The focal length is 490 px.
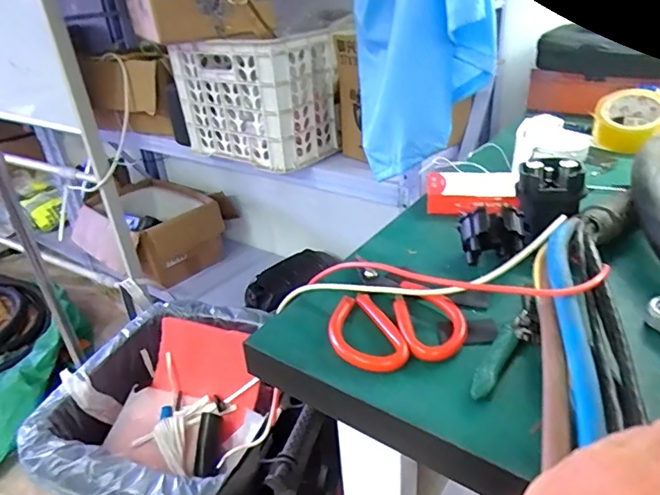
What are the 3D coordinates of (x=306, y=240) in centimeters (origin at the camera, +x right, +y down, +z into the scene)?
(-9.8, -2.8, 206.9)

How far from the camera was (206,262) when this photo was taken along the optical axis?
6.839ft

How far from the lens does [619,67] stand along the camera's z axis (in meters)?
0.894

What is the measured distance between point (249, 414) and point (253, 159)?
1.833 ft

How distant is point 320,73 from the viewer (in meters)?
1.086

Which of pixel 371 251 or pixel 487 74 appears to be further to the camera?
pixel 487 74

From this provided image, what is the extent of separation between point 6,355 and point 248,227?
102.1 cm

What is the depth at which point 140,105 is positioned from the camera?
54.17 inches

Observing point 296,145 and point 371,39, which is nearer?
point 371,39

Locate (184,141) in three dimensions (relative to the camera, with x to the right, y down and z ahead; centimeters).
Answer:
(-37.5, -27.2, 126.0)

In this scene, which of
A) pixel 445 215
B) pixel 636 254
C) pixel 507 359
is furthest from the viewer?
pixel 445 215

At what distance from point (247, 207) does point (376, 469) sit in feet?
5.050

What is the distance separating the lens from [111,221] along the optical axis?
1.630 metres

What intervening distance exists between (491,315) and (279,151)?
720 millimetres

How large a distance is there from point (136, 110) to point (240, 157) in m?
0.435

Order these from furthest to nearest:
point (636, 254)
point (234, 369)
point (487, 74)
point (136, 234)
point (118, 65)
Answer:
point (136, 234) → point (118, 65) → point (234, 369) → point (487, 74) → point (636, 254)

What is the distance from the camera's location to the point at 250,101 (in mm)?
1054

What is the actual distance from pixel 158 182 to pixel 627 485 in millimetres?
2487

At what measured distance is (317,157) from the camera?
1143 millimetres

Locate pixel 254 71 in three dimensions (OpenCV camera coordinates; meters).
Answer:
(-0.154, -0.358, 0.995)

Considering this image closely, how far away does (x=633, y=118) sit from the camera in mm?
839

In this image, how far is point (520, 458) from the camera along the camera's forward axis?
12.39 inches
